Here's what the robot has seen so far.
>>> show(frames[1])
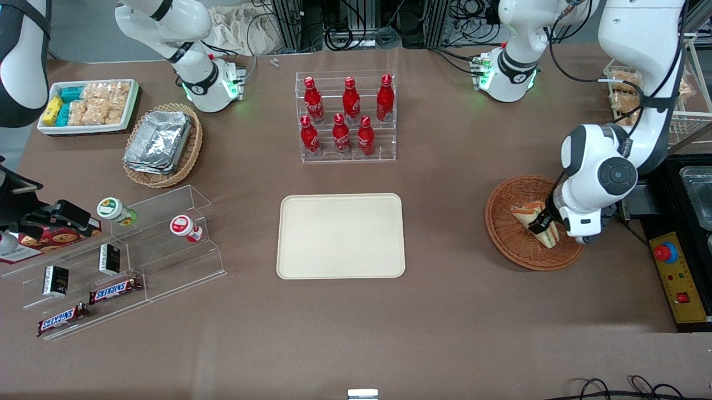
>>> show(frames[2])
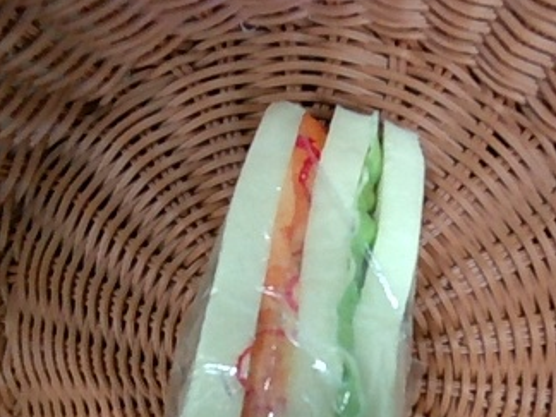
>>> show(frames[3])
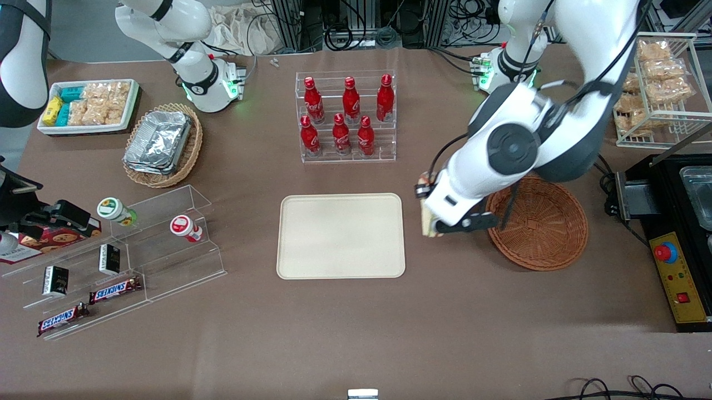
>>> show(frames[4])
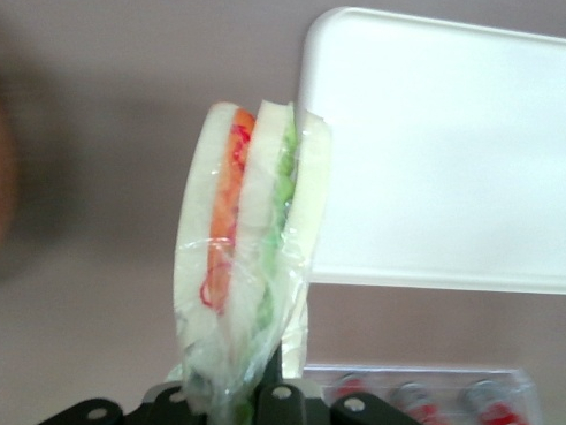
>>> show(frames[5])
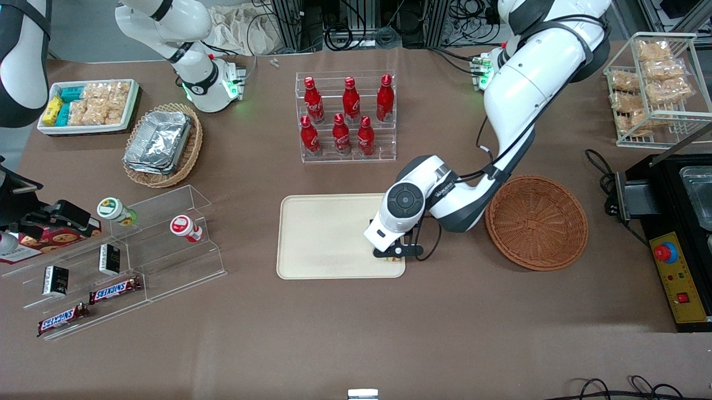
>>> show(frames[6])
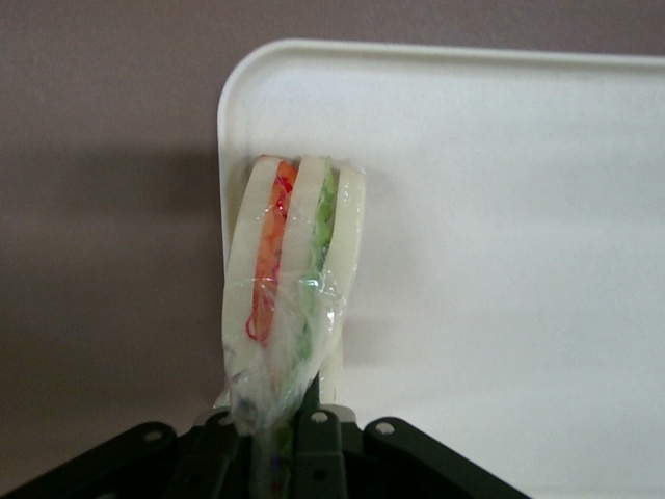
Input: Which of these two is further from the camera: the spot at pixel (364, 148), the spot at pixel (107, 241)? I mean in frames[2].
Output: The spot at pixel (107, 241)
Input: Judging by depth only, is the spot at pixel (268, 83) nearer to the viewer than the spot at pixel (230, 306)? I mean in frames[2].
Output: No
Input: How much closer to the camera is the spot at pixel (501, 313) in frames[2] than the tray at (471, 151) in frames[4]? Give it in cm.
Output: 22.5 centimeters
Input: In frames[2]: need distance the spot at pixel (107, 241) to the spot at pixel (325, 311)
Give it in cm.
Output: Approximately 10.4 centimeters
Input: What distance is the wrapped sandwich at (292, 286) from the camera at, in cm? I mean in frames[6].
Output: Approximately 13.6 centimeters
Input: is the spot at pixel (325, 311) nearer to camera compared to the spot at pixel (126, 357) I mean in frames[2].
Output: Yes
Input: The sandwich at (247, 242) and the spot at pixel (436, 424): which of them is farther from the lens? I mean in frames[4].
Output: The spot at pixel (436, 424)
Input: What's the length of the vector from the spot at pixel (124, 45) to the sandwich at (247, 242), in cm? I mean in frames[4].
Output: Approximately 30.3 centimeters
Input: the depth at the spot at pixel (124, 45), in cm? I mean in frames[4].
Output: Approximately 37.8 centimeters
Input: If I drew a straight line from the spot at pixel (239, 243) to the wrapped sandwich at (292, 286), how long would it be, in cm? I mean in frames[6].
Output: Approximately 2.9 centimeters
